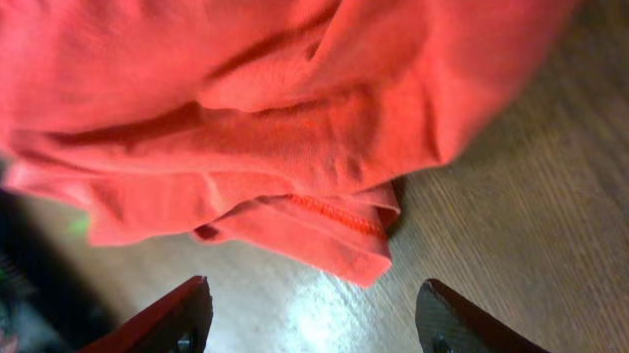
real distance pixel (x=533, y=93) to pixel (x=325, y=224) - 10.1 centimetres
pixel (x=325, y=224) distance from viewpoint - 15.1 centimetres
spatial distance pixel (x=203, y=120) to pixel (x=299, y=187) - 5.4 centimetres
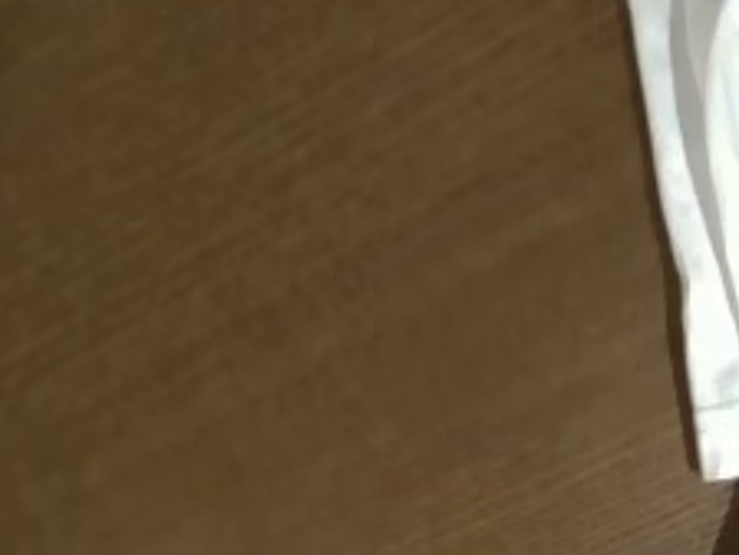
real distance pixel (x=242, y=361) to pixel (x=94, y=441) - 5.4 centimetres
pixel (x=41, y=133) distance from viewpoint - 33.4 centimetres
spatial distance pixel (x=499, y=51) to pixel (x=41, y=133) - 14.1 centimetres
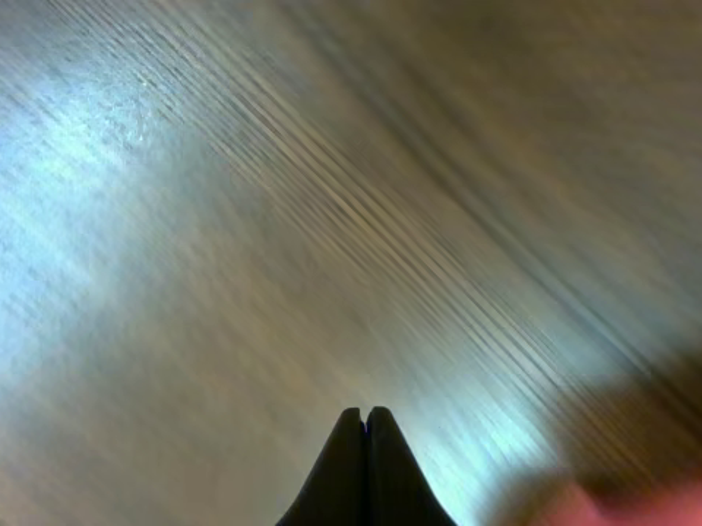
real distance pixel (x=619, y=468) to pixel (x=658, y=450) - 1.1 centimetres
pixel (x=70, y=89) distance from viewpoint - 12.4 centimetres
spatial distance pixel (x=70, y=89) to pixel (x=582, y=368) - 14.6 centimetres
